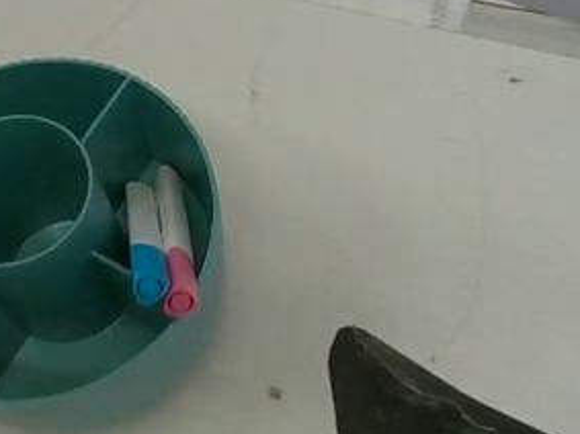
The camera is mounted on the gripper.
Checking the spot at (515, 183) against the pink-capped pen at (175, 261), the one with less depth is the pink-capped pen at (175, 261).
Checking the spot at (60, 412) against the spot at (369, 232), the one with less depth is the spot at (60, 412).
Checking the spot at (185, 62) against the spot at (130, 87), the one with less depth is the spot at (130, 87).
Checking the spot at (117, 11) against the spot at (5, 373), the one with less depth is the spot at (5, 373).
Measured point to point, the spot at (5, 373) and the pink-capped pen at (175, 261) are 11.7 cm apart.
